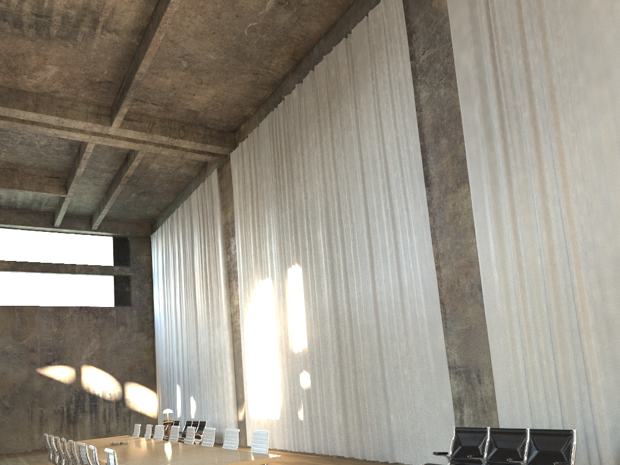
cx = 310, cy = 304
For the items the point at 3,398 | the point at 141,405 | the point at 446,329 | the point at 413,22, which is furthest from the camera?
the point at 141,405

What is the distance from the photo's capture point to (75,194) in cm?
1985

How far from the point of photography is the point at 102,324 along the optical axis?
22.3m

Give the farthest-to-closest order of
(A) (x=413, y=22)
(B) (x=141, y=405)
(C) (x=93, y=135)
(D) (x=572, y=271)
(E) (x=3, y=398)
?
(B) (x=141, y=405) → (E) (x=3, y=398) → (C) (x=93, y=135) → (A) (x=413, y=22) → (D) (x=572, y=271)

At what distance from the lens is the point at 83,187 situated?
19.3m

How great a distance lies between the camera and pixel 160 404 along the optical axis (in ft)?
71.7

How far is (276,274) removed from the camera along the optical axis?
13468 mm

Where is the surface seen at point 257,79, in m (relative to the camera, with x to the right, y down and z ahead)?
(-1.35, -5.72, 13.53)

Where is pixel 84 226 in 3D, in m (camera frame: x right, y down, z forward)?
(-9.44, -3.28, 22.28)

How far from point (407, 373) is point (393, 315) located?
1.08m

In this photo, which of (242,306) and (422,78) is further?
(242,306)

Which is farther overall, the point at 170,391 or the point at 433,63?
the point at 170,391

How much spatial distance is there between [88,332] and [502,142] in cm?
1894

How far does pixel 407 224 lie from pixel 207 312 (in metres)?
9.65

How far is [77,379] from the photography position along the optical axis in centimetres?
2141

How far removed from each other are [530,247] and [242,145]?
33.5ft

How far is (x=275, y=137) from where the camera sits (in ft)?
44.6

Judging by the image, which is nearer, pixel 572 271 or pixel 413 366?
pixel 572 271

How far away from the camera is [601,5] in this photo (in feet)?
21.3

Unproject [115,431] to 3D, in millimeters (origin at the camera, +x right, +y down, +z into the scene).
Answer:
(-7966, 5211, 21844)

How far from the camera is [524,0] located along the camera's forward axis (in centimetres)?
746

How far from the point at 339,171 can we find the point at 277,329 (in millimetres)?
4379

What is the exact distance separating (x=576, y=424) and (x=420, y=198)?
4366mm
